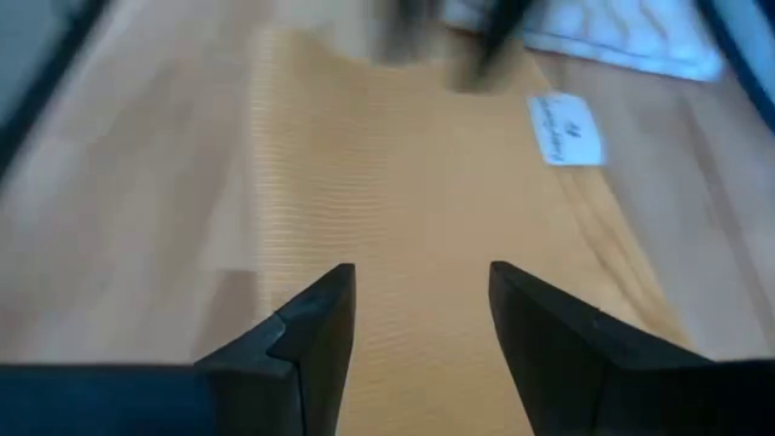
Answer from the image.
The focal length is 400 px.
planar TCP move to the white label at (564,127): right: 11cm and up: 2cm
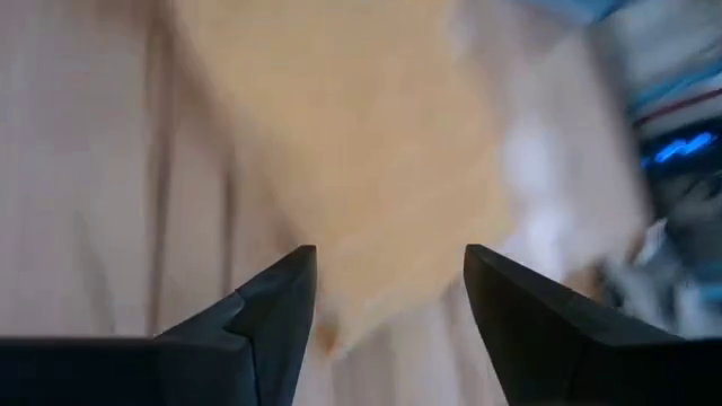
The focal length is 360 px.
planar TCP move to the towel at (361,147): left: 1cm and up: 0cm
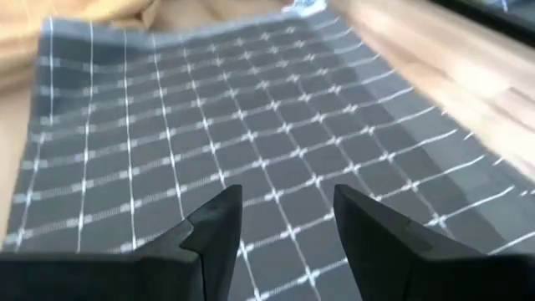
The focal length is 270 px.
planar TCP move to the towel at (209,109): left: 7cm and up: 0cm
